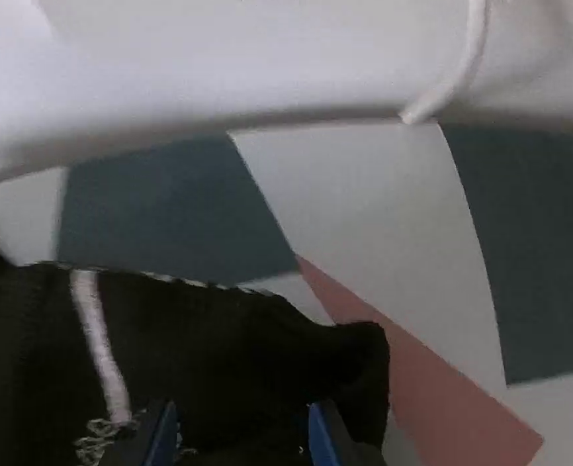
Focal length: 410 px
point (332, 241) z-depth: 6.0 in.
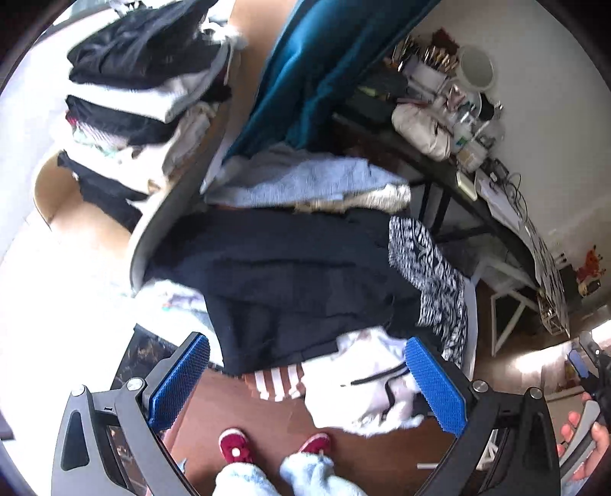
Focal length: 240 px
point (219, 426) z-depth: 27.6 in.
